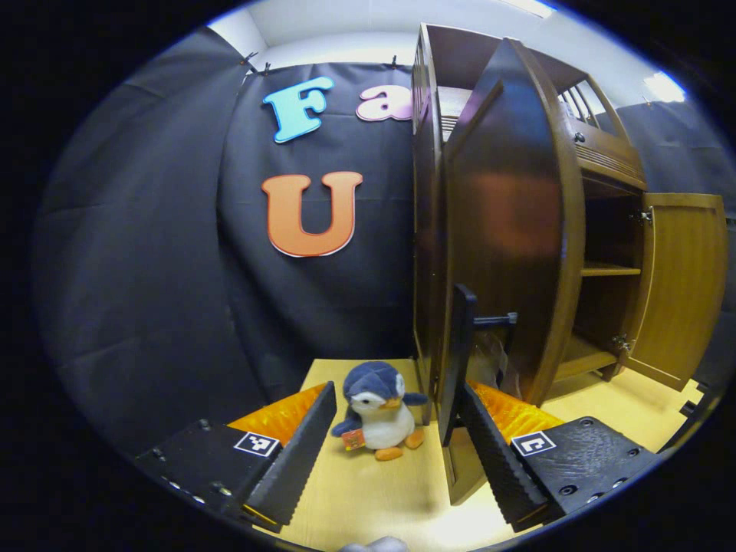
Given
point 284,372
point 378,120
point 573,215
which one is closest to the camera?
point 573,215

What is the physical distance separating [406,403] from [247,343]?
0.600 metres

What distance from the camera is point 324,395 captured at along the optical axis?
0.397 ft

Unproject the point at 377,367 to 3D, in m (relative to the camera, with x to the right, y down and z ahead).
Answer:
(0.011, 0.154, 0.341)

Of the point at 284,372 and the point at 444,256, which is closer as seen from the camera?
the point at 444,256

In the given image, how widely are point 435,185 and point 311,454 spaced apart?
36.7cm

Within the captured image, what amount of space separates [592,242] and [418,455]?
0.753 m

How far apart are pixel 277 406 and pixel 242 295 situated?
69.7 cm

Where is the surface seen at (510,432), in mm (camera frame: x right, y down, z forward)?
(56, 75, 69)

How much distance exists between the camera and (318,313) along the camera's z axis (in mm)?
731

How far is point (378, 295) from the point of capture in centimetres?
72.9

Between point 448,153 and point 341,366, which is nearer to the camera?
point 448,153

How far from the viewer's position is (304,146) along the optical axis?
65.2 cm

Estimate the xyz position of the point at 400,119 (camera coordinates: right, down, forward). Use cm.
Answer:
(8.5, -58.4, 64.8)

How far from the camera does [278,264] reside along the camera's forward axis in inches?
27.43

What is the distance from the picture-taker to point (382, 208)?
2.276ft

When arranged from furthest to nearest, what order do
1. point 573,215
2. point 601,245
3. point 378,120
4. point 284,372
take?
1. point 284,372
2. point 378,120
3. point 601,245
4. point 573,215

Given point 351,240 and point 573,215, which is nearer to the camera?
point 573,215

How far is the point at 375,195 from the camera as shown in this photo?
27.09 inches

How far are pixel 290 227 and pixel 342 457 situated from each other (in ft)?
2.149

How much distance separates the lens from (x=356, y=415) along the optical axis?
33.6 cm

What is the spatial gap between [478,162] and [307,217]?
573 mm

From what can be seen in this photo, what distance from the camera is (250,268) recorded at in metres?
0.687
